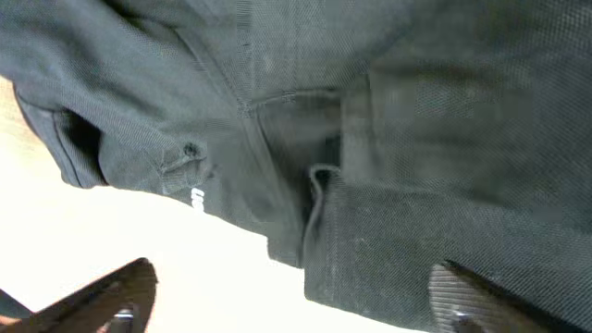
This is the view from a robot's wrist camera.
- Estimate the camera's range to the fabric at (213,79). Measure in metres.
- 0.144 m.
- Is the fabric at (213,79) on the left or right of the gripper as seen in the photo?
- Left.
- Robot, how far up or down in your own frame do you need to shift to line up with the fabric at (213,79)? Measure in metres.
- Up 0.049 m.
